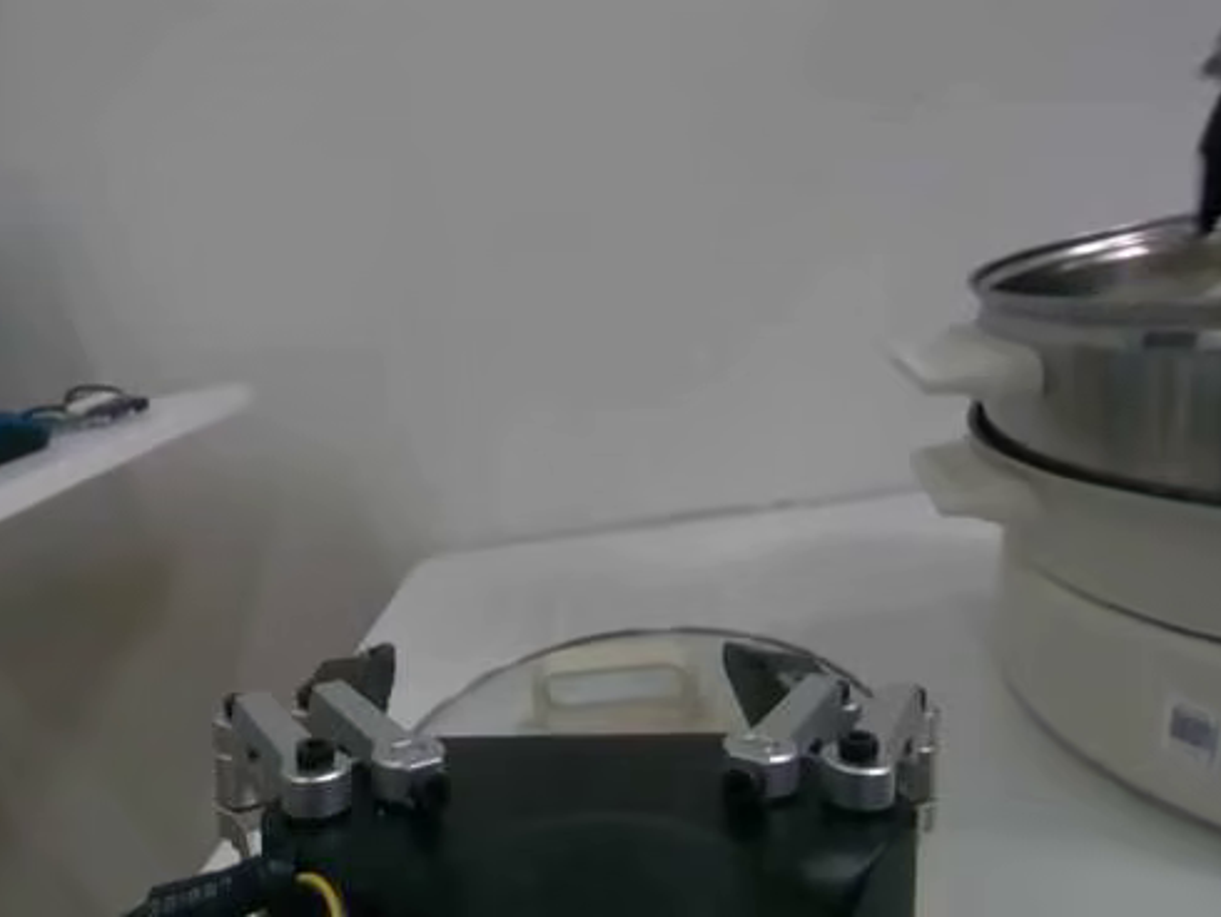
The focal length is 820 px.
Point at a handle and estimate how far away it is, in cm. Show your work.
Pixel: (973, 365)
Edge pixels: (895, 362), (1040, 362)
Size in the image = 1040 − 895 = 145 px
True size ≈ 6.0 cm
Distance = focal length × true size ÷ size in the image = 820 × 6.0 ÷ 145 = 33.9 cm
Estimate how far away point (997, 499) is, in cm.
36.7
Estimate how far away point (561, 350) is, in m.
0.744
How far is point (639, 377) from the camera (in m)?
0.739
